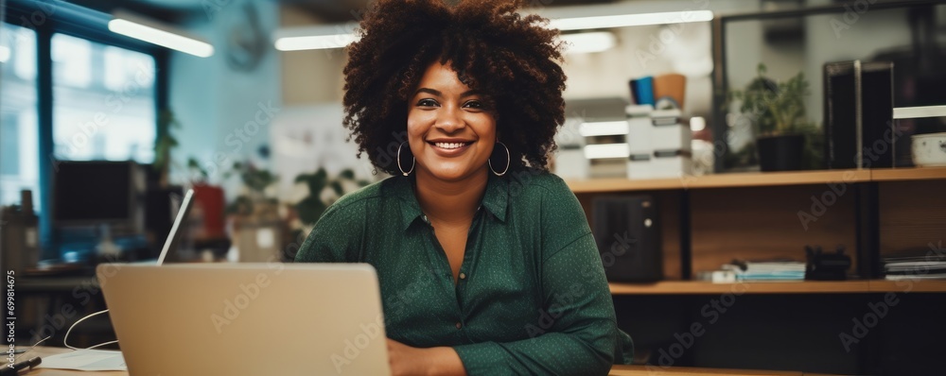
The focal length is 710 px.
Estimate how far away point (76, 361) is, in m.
1.466
